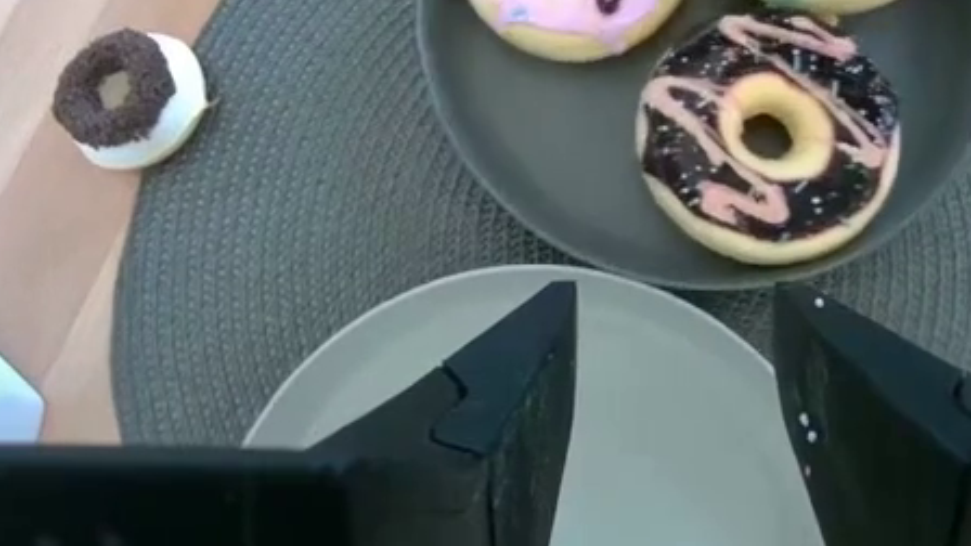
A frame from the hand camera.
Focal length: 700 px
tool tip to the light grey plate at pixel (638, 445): 12.7 cm
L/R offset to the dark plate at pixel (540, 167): Left by 2.8 cm
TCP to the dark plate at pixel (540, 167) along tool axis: 12.9 cm
